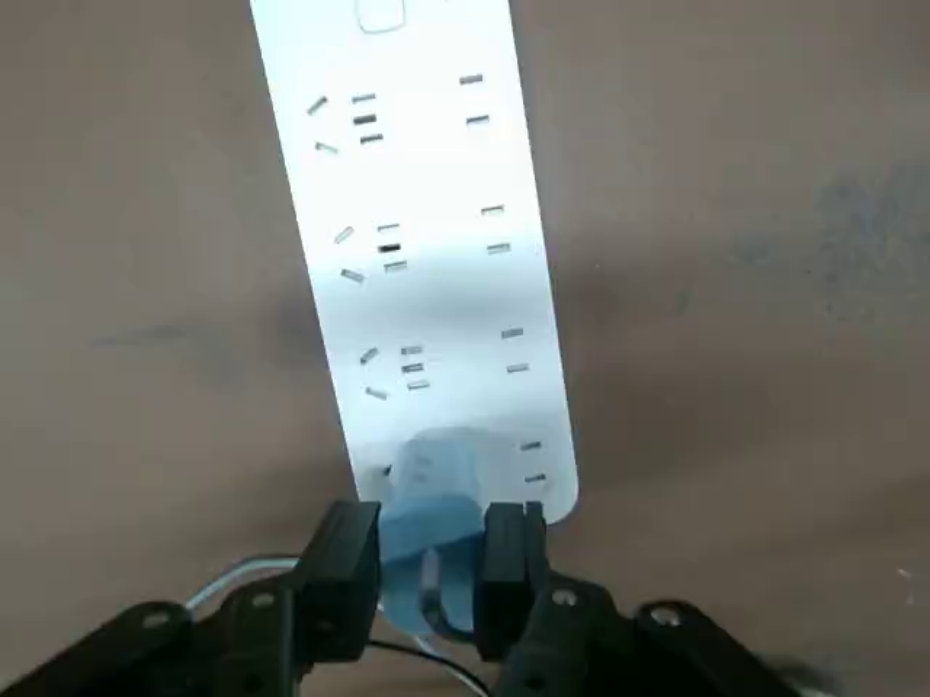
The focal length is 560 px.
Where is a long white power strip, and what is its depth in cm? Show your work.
Pixel: (398, 98)
Edge pixels: (309, 274), (542, 239)
Size in pixels = sqrt((542 - 309)^2 + (274 - 239)^2) = 236 px
Actual size: about 8.0 cm
Distance = focal length * actual size / size in pixels = 560 * 8.0 / 236 = 19.0 cm
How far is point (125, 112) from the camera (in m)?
0.200
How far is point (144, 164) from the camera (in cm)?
20.3
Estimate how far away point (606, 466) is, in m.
0.230
